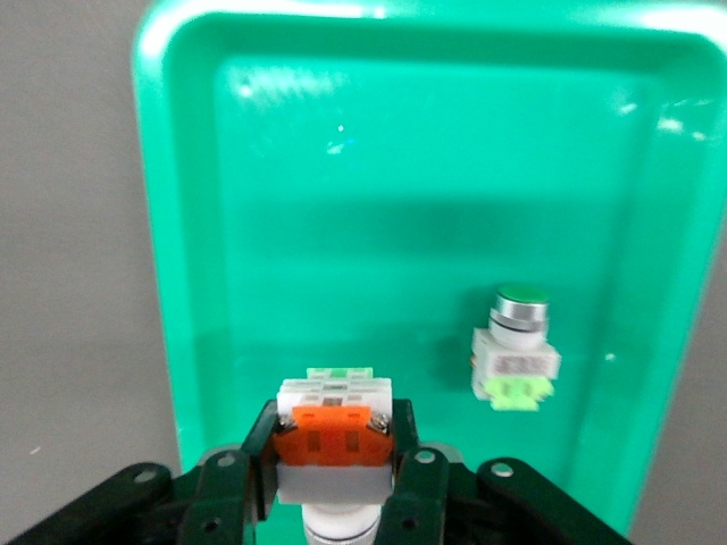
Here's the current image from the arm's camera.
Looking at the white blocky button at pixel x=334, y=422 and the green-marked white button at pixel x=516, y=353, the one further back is the green-marked white button.
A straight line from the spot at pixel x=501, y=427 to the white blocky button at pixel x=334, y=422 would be 7 inches long.
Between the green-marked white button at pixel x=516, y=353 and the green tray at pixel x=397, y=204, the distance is 4 inches.
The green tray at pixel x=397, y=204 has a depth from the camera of 9 inches.
